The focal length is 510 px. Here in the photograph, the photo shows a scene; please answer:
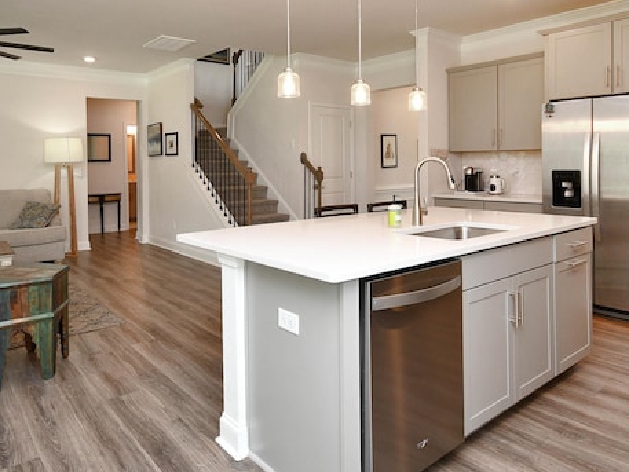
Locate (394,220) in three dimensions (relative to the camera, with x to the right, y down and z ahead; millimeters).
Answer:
(451, -86, 2846)

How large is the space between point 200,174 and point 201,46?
1712mm

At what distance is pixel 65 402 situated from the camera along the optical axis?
9.74ft

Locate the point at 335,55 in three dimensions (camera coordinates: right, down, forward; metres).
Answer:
(0.28, -2.40, 6.74)

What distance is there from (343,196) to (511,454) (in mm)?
5373

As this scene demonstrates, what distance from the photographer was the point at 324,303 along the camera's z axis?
72.1 inches

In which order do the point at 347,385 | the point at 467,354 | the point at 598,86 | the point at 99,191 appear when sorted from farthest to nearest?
the point at 99,191 → the point at 598,86 → the point at 467,354 → the point at 347,385

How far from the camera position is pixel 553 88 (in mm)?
4238

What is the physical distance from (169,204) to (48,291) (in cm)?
473

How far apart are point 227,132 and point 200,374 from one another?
611cm

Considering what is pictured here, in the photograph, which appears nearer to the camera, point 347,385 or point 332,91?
point 347,385

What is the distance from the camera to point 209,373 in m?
3.28

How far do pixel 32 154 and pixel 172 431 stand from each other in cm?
632

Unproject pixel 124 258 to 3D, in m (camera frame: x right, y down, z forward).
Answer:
(-2.57, 0.29, 7.30)

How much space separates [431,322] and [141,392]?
185 cm

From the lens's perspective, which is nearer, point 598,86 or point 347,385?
point 347,385

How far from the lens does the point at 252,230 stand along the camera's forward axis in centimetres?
277

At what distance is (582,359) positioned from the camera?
3.17 m

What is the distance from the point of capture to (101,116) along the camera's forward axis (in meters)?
9.82

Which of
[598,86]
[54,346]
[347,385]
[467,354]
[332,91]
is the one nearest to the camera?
[347,385]

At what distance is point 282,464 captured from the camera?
83.4 inches

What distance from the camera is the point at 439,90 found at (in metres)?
5.43
